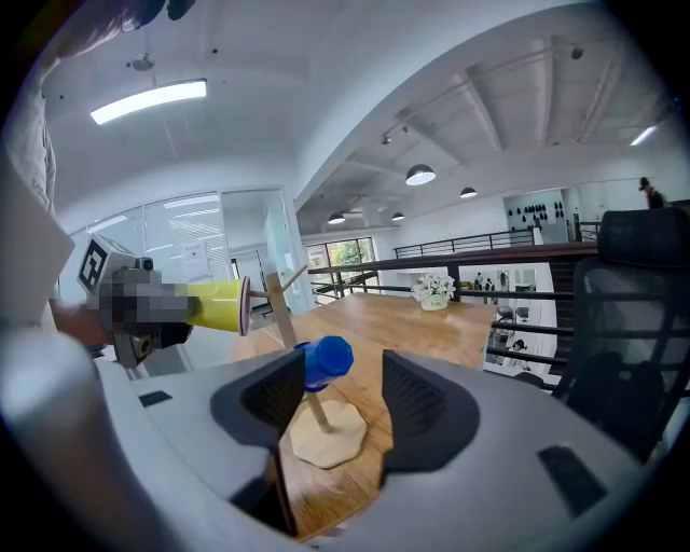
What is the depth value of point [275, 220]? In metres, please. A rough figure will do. 2.7
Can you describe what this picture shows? A fisheye view from a gripper shows a wooden stand holding cups on a wooden table, with another handheld device at the left, in a bright office with railings and hanging lamps.
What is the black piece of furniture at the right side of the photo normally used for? Sitting on
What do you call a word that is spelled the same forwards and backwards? It is called a palindrome.
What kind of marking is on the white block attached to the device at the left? It has a black-and-white square pattern like a printed tracking marker.
